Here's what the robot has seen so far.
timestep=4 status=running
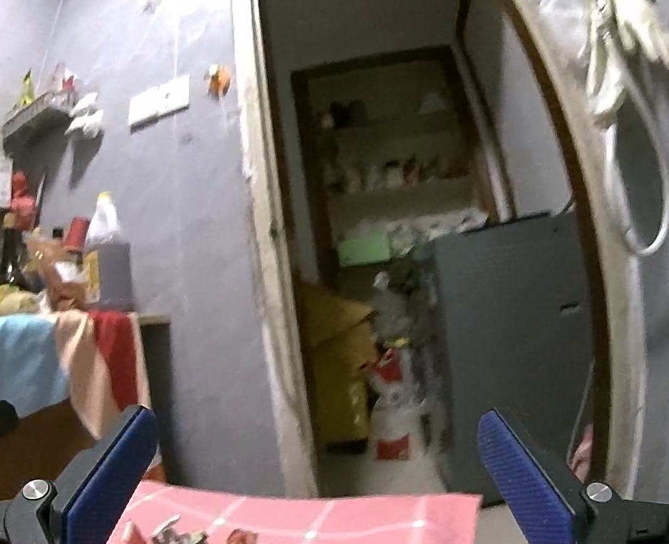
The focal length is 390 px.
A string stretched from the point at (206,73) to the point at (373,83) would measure 60.5 in.
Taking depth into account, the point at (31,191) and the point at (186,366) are 28.7 in apart.
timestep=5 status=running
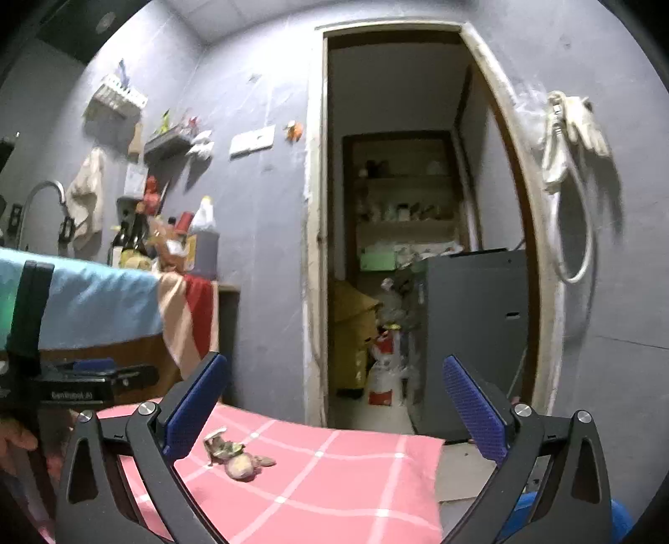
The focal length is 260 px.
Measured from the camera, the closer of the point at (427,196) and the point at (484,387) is the point at (484,387).
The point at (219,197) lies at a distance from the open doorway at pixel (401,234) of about 57.4 in.
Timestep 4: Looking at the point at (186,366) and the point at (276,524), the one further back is the point at (186,366).
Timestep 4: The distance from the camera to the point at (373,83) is 81.4 in.
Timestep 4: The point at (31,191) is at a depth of 33.3 in.
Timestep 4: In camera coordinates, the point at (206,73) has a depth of 30.7 in.
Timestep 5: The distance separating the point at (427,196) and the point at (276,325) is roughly 66.5 in.
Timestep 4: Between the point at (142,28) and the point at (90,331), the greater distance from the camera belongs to the point at (142,28).
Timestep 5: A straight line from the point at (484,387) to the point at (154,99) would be 57.6 in long.
